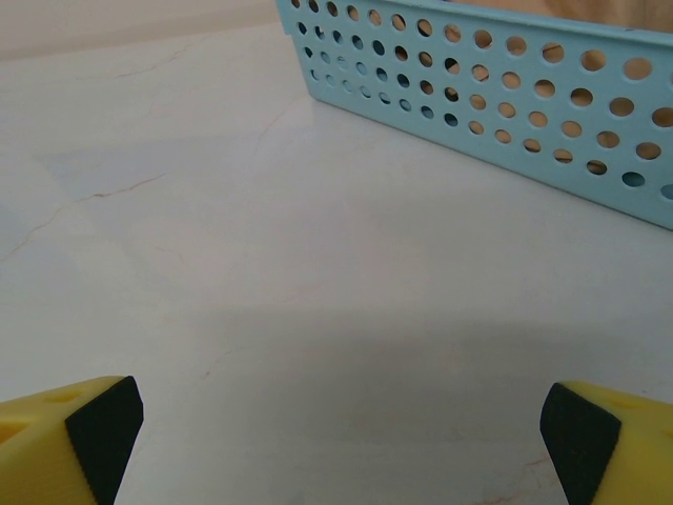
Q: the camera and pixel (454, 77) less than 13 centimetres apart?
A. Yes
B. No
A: B
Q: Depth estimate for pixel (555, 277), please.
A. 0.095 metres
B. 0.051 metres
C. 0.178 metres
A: C
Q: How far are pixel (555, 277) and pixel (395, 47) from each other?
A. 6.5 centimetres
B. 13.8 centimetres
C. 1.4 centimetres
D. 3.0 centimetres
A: B
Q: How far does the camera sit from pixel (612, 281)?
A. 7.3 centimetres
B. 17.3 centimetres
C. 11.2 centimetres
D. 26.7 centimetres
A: B
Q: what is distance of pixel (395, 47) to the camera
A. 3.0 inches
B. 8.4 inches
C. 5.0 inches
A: B
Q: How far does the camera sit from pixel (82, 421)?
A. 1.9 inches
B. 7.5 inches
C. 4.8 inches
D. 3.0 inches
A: D
